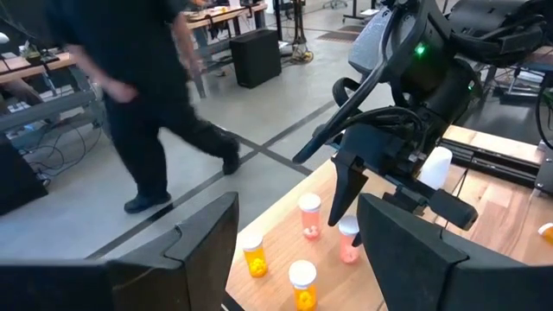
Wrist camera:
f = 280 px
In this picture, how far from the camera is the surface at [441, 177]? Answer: 1.4 ft.
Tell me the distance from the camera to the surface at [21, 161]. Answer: 6.7 ft.
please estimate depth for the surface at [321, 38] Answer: 16.8 ft.
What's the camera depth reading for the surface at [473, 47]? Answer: 0.7 ft.
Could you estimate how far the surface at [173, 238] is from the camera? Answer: 0.2 ft.
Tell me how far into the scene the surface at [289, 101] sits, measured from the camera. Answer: 10.3 ft.
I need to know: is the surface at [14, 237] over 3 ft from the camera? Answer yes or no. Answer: Yes.
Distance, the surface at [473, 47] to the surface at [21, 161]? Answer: 9.1 ft.
